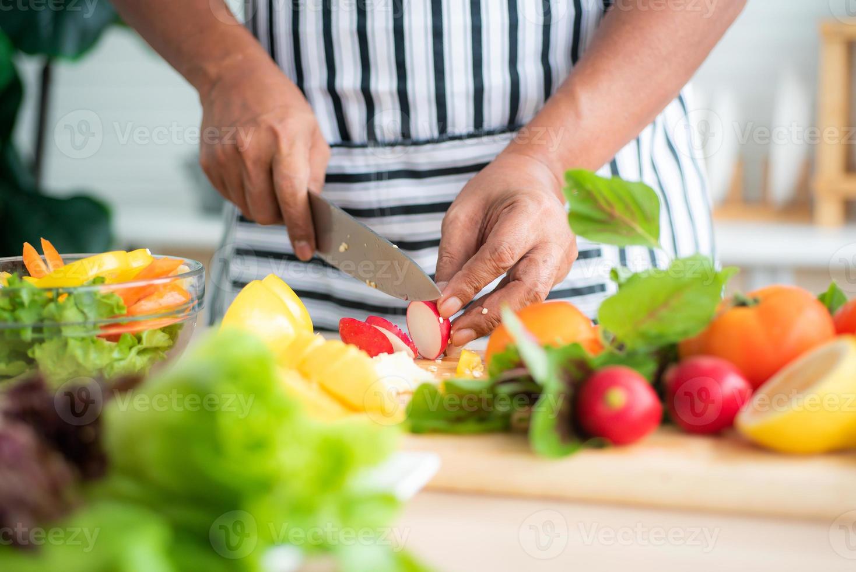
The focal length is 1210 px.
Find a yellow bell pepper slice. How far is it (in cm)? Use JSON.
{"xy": [352, 379], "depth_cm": 56.2}
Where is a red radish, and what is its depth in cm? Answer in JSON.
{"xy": [705, 393], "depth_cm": 52.1}
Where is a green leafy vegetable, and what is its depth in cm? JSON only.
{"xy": [664, 304], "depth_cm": 54.5}
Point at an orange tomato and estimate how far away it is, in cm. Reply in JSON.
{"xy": [764, 331], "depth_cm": 54.4}
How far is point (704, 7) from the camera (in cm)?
82.8
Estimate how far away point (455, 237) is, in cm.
74.8
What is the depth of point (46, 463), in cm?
42.1
